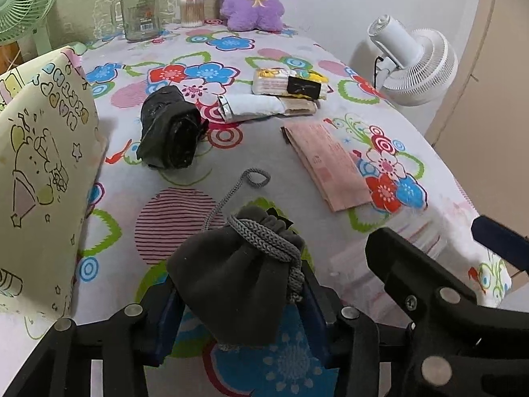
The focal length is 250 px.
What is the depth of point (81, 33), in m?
0.428
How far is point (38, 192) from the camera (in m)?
0.093
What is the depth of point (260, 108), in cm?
20.9
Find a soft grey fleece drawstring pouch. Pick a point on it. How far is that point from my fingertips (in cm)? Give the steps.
Where the fingertips would meet: pixel (239, 264), depth ≈ 13.1 cm
Soft grey fleece drawstring pouch: pixel (237, 280), depth ≈ 9.2 cm
Ahead = object depth − fingertip depth = 9.2 − 13.1 = -3.9 cm
Right of the fingertips ≈ -0.1 cm
Down from the fingertips ≈ -0.4 cm
Distance = √(ahead² + right² + down²) = √((-3.9)² + (-0.1)² + (-0.4)²) = 3.9 cm
